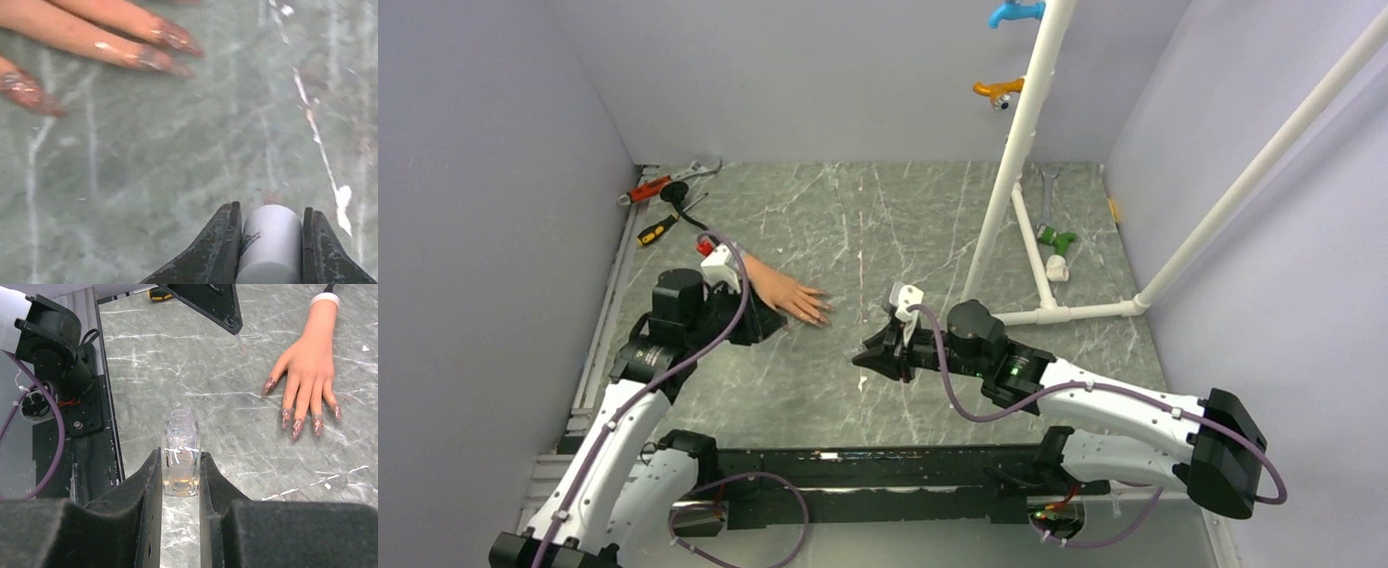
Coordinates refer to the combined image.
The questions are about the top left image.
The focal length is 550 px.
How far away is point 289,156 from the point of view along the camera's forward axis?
13.42 inches

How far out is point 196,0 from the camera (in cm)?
31.8

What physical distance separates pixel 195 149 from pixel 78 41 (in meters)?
0.087

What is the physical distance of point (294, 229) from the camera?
13.4 cm

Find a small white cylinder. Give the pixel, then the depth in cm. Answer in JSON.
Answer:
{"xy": [269, 261], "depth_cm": 11.7}

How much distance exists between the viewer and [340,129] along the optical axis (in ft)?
1.166

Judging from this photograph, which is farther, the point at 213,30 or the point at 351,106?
the point at 351,106

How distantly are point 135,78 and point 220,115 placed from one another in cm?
5.3

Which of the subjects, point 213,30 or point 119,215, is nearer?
point 119,215

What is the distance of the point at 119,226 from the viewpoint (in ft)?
0.997

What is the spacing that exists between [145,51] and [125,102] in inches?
1.39

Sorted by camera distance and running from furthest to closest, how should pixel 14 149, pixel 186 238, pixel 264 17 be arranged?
1. pixel 264 17
2. pixel 186 238
3. pixel 14 149

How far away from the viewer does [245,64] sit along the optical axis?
1.105ft

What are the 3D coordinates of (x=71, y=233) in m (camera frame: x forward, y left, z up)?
(0.296, 0.058, -0.047)

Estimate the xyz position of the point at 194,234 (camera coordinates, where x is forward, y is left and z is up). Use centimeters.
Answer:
(31.6, -0.4, -5.3)

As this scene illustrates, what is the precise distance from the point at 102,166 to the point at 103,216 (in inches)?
1.05

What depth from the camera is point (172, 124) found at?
1.045 feet

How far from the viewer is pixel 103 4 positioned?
0.949 feet
